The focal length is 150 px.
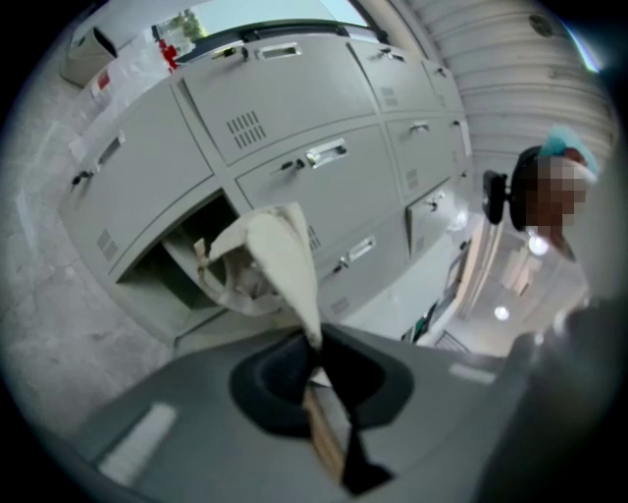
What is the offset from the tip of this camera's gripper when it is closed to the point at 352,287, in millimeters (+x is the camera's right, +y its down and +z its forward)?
(122, 71, 387)

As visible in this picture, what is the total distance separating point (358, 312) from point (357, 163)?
1.725 ft

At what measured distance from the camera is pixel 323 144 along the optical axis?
297 mm

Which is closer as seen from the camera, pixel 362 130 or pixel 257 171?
pixel 257 171

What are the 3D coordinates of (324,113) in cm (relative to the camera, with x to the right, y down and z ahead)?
(2.1, -31.8, 26.7)

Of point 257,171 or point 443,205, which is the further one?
point 443,205

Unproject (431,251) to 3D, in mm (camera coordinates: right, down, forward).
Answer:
(582, 3, 631)

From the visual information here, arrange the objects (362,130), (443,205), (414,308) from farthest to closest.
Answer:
(414,308) → (443,205) → (362,130)

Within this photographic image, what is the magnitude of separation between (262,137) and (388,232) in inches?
17.76

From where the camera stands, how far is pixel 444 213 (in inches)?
23.18

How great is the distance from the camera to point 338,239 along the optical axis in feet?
1.321

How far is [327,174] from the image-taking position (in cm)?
32.7

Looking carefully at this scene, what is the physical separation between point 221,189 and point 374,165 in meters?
0.388

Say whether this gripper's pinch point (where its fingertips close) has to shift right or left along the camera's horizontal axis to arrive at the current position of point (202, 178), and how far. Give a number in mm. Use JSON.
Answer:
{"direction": "left", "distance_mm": 229}

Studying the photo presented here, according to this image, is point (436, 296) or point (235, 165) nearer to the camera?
point (235, 165)

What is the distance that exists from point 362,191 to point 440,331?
722.5 centimetres

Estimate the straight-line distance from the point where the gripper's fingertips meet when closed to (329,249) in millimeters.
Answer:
301

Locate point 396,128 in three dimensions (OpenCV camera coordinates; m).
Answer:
(0.253, -0.382, 0.345)

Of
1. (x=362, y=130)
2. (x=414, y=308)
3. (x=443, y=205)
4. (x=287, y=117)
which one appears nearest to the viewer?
(x=287, y=117)

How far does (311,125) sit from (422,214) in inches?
19.76

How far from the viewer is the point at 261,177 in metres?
0.278

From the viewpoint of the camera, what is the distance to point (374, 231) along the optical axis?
1.460 ft

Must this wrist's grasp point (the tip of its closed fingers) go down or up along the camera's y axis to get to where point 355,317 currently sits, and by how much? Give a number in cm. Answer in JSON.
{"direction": "down", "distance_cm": 21.0}

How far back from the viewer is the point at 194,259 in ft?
1.174

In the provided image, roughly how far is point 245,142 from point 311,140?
141 mm

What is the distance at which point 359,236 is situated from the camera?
42.9 centimetres

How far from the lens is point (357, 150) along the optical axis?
0.331 meters
